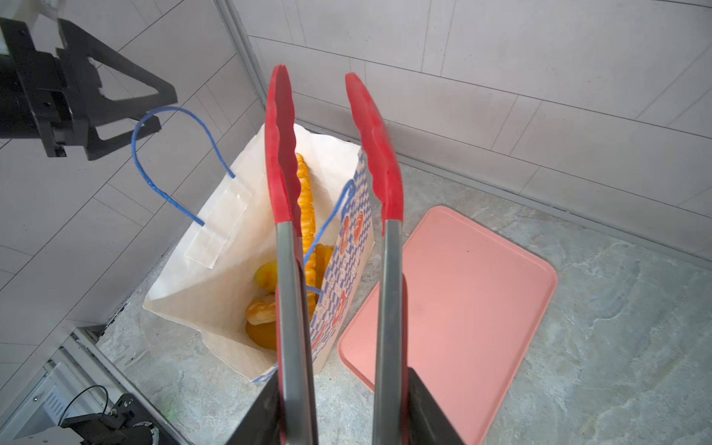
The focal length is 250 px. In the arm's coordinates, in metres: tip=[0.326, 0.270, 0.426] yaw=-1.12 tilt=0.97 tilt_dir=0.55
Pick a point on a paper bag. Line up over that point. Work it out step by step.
Paper bag: pixel (204, 289)
Going straight down, the gripper lands at: (378, 381)
Gap right in the picture: about -0.219 m
Gap up in the picture: about 0.098 m
Picture right, in the arm's axes = (cos(yaw), sin(yaw)) = (cos(-1.12), sin(-1.12)) = (0.436, -0.900)
Picture up, in the arm's axes = (-sin(yaw), cos(yaw)) = (0.900, 0.436)
Move = gap right * picture right + gap up * picture up = -0.219 * (0.436, -0.900) + 0.098 * (0.900, 0.436) = (-0.007, 0.240) m
Target = tip + move = (0.326, 0.270) + (-0.007, 0.240) = (0.319, 0.510) m
Length of the move = sqrt((-0.007)^2 + 0.240^2) = 0.240 m
Lined up to begin with (within 0.02 m)? 0.240 >= 0.02, so no
